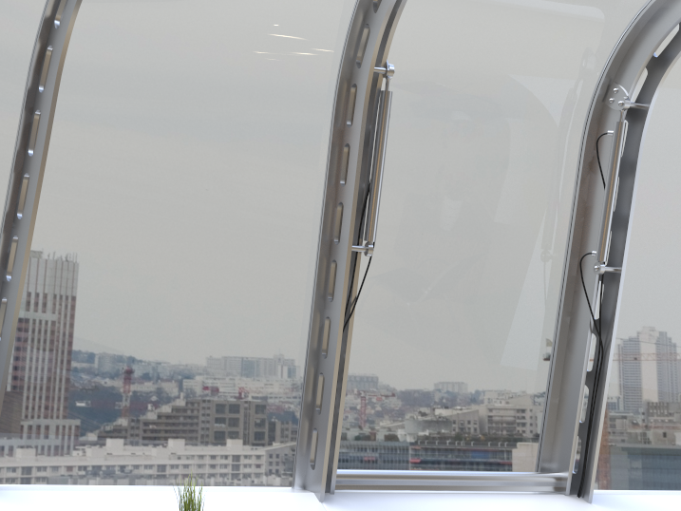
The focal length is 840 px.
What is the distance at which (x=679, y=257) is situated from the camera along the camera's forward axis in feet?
16.7

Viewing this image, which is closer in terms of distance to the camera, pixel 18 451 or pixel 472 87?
pixel 18 451

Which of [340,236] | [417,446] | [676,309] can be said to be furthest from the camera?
[676,309]

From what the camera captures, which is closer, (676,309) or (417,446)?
(417,446)

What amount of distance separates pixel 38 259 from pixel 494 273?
2.43 m

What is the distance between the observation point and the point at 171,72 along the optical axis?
408 cm

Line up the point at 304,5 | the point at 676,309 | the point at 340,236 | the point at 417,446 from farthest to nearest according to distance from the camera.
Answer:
the point at 676,309 → the point at 417,446 → the point at 340,236 → the point at 304,5

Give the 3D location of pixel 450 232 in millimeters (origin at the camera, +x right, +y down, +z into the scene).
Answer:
(596, -126, 4632)

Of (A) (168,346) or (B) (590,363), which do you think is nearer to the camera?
(A) (168,346)

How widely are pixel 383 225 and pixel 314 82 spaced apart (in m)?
0.84

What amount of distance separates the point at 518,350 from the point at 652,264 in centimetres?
96

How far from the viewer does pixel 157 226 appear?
4156 mm

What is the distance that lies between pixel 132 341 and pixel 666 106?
10.6ft

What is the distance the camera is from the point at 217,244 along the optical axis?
426 centimetres

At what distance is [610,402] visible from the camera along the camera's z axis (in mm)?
5064

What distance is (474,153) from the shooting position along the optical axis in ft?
15.2

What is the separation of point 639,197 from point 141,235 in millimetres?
2827

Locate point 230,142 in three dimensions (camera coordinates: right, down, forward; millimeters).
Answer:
(-555, -567, 4215)

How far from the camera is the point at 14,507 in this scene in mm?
3719

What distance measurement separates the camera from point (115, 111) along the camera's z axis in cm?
403

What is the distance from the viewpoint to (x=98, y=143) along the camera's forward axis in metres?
4.02

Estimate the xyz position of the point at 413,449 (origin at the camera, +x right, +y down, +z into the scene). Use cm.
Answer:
(40, 108, 472)

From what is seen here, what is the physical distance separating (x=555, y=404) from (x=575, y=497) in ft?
1.70
